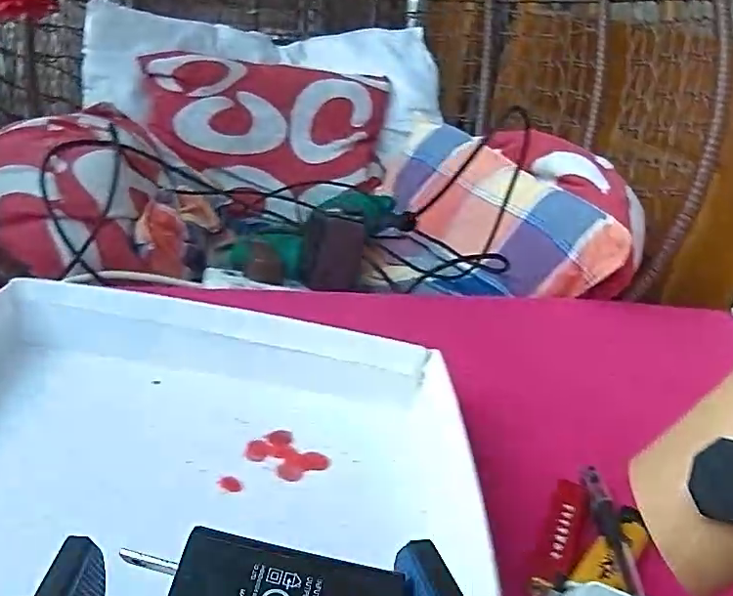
Query: How much distance separates the camera from the point at <162, 134> (inches)? Number only.
Result: 29.3
Query: I want to know how far the point at <171, 376> is from the camera. Measure in inches. Number only.
Result: 12.6
Query: Find out if the point at <605, 559> is farther than 22 in from the camera
Result: no
Query: camera to the point at <15, 131> distance pls
Measure in inches. Number only.
Result: 17.1
Query: Where along the depth axis is the point at <714, 339>, counting from the camera (inches)? Number only.
Result: 23.2
Query: At what distance from the camera does the point at <701, 117> appear (inches)? Number only.
Result: 26.3
Query: Quick sanity check: the point at <37, 110> more than 10 in out from the camera?
Result: yes
Query: Estimate the real-world distance between the point at <714, 339> and the point at <701, 117>. Measure in inches. Number only.
Result: 11.3
